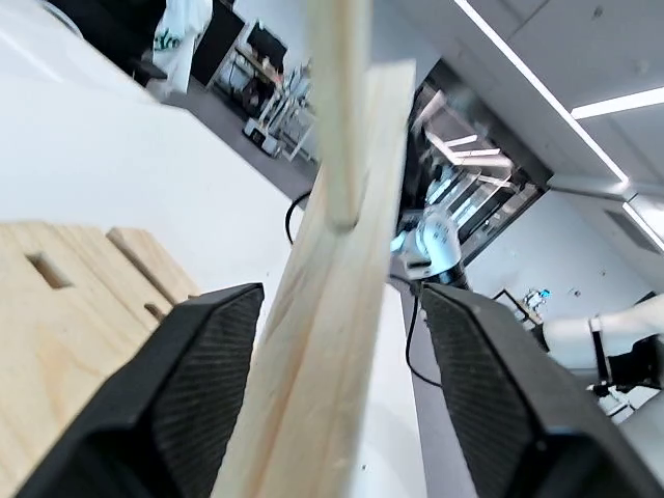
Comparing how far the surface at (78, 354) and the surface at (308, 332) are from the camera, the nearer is the surface at (308, 332).
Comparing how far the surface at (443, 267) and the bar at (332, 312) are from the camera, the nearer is the bar at (332, 312).
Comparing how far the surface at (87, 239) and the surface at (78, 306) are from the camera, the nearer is the surface at (78, 306).
